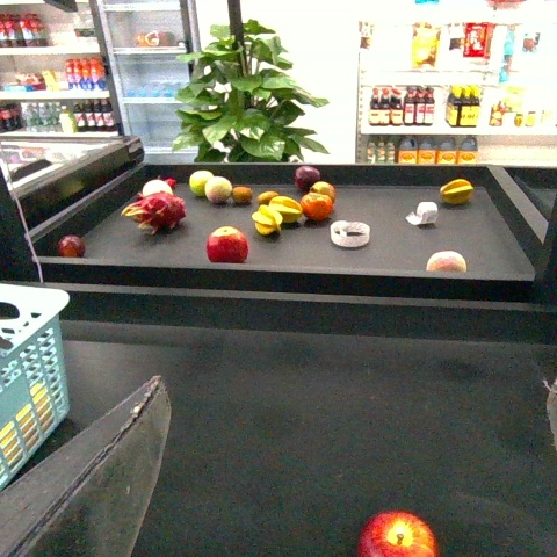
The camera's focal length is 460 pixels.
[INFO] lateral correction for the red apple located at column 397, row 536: right
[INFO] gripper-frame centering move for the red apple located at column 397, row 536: 0.075 meters right and 0.363 meters down
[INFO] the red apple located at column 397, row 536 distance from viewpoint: 0.443 meters
